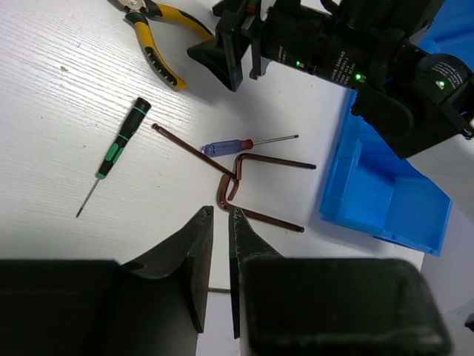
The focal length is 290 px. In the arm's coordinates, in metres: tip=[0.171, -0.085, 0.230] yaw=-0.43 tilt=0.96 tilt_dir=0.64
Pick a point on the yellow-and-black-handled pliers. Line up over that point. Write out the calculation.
Yellow-and-black-handled pliers: at (165, 11)
Spot straight below the gripper: (120, 182)
Error right in the image ~ 0.049 m
Error up in the image ~ 0.193 m
Image right, in the arm's axes = (cos(yaw), sin(yaw)) = (cos(-0.43), sin(-0.43)) = (0.909, -0.417)
Image up, in the arm's axes = (-sin(yaw), cos(yaw)) = (0.417, 0.909)
Move = error right * image right + error up * image up = 0.049 * (0.909, -0.417) + 0.193 * (0.417, 0.909) = (0.125, 0.155) m
Target = tip + move = (0.171, -0.085) + (0.125, 0.155) = (0.296, 0.070) m
Distance to move = sqrt(0.125**2 + 0.155**2) = 0.199 m
Lined up before the move (within 0.02 m)? 0.199 >= 0.02, so no
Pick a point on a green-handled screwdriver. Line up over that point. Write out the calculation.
Green-handled screwdriver: at (141, 107)
Spot straight below the gripper: (120, 182)
Error right in the image ~ 0.019 m
Error up in the image ~ 0.083 m
Image right, in the arm's axes = (cos(yaw), sin(yaw)) = (cos(-0.43), sin(-0.43)) = (0.909, -0.417)
Image up, in the arm's axes = (-sin(yaw), cos(yaw)) = (0.417, 0.909)
Move = error right * image right + error up * image up = 0.019 * (0.909, -0.417) + 0.083 * (0.417, 0.909) = (0.052, 0.068) m
Target = tip + move = (0.171, -0.085) + (0.052, 0.068) = (0.223, -0.017) m
Distance to move = sqrt(0.052**2 + 0.068**2) = 0.086 m
Lined up before the move (within 0.02 m)? 0.086 >= 0.02, so no
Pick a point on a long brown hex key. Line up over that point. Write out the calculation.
Long brown hex key: at (224, 204)
Spot straight below the gripper: (120, 182)
Error right in the image ~ 0.134 m
Error up in the image ~ -0.036 m
Image right, in the arm's axes = (cos(yaw), sin(yaw)) = (cos(-0.43), sin(-0.43)) = (0.909, -0.417)
Image up, in the arm's axes = (-sin(yaw), cos(yaw)) = (0.417, 0.909)
Move = error right * image right + error up * image up = 0.134 * (0.909, -0.417) + (-0.036) * (0.417, 0.909) = (0.107, -0.089) m
Target = tip + move = (0.171, -0.085) + (0.107, -0.089) = (0.278, -0.174) m
Distance to move = sqrt(0.107**2 + (-0.089)**2) = 0.139 m
Lined up before the move (within 0.02 m)? 0.139 >= 0.02, so no
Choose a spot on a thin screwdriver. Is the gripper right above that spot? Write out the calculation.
Thin screwdriver: at (234, 146)
Spot straight below the gripper: (120, 182)
Error right in the image ~ 0.146 m
Error up in the image ~ 0.043 m
Image right, in the arm's axes = (cos(yaw), sin(yaw)) = (cos(-0.43), sin(-0.43)) = (0.909, -0.417)
Image up, in the arm's axes = (-sin(yaw), cos(yaw)) = (0.417, 0.909)
Move = error right * image right + error up * image up = 0.146 * (0.909, -0.417) + 0.043 * (0.417, 0.909) = (0.151, -0.022) m
Target = tip + move = (0.171, -0.085) + (0.151, -0.022) = (0.322, -0.107) m
Distance to move = sqrt(0.151**2 + (-0.022)**2) = 0.153 m
Lined up (within 0.02 m)? 0.153 >= 0.02, so no
